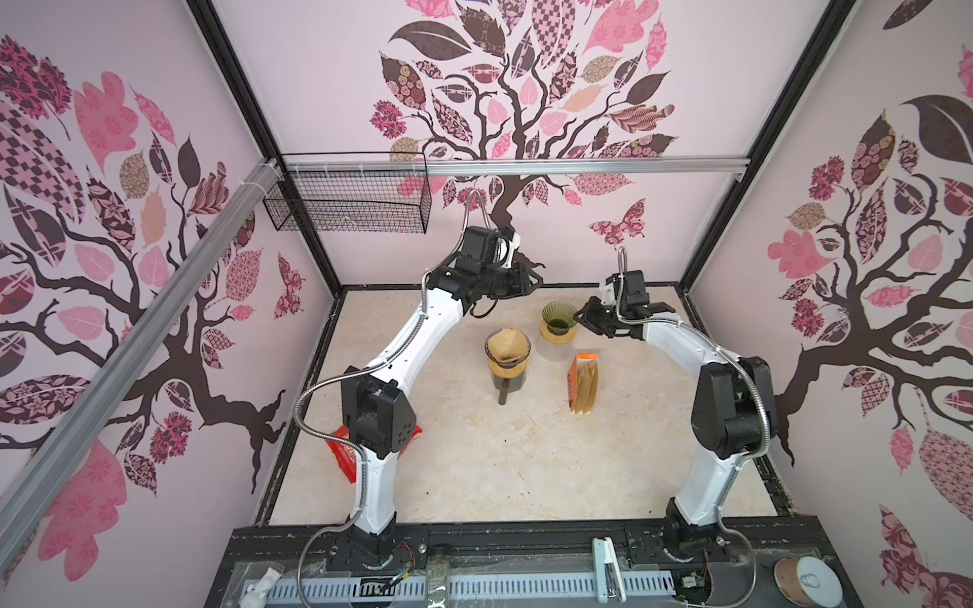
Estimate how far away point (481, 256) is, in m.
0.659
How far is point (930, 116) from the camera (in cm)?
57.3
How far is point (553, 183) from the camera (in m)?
1.010
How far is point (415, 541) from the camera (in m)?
0.755
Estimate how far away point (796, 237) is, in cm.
83.1
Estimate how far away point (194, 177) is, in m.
0.692
